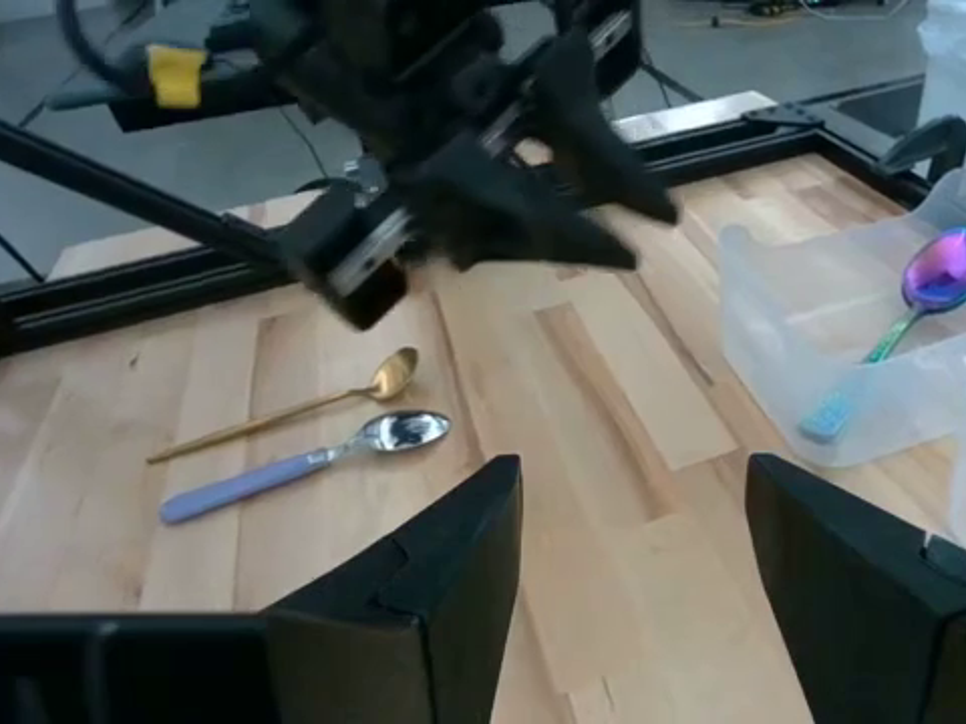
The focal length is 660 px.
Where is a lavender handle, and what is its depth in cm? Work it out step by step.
Location: (206, 499)
Edge pixels: (160, 514), (332, 457)
Apparent size = √((332 − 160)² + (514 − 457)²) = 181 px
Physical size ≈ 9.6 cm
Distance from the camera = focal length × physical size / apparent size = 660 × 9.6 / 181 = 35.0 cm
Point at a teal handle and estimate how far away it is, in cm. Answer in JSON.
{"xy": [822, 425], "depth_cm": 32.7}
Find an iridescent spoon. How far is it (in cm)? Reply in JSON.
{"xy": [942, 272], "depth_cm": 39.8}
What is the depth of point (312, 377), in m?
0.45
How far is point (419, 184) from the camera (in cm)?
22.9
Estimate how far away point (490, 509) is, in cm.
8.2
